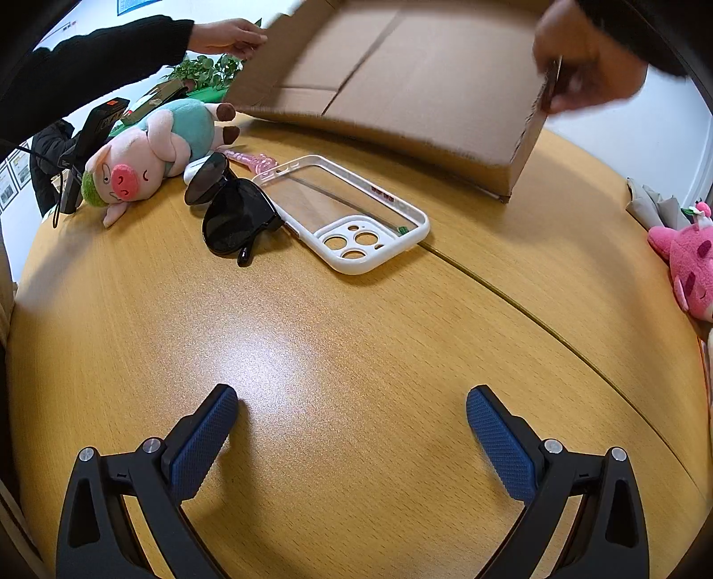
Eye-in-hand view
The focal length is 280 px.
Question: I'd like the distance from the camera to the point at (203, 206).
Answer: 0.208 m

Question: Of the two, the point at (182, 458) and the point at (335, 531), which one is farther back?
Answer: the point at (335, 531)

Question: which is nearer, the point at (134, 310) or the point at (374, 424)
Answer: the point at (374, 424)

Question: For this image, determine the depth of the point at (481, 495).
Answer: 0.088 m

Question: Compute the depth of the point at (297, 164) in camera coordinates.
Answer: 0.235 m

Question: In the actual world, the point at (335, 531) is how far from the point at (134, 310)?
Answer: 0.180 m

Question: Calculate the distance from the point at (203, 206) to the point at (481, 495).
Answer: 0.282 m

